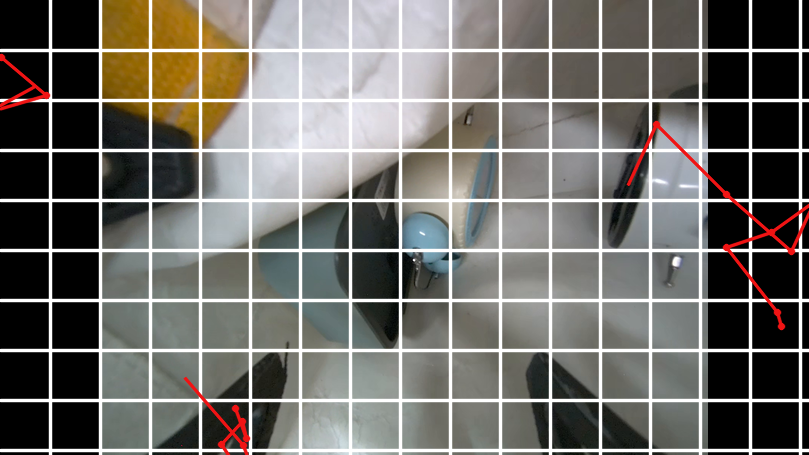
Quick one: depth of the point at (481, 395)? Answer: 14.4 cm
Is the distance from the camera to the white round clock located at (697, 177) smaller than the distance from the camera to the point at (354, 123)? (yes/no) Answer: no
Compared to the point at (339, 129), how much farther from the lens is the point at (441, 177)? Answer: 7.9 cm
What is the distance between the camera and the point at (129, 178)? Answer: 6.4 cm
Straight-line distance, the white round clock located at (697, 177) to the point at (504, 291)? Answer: 10.8 cm
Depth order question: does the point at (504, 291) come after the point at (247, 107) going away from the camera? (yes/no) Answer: yes
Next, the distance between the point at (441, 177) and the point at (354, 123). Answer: 8.8 cm
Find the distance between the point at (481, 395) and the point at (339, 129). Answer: 14.8 cm
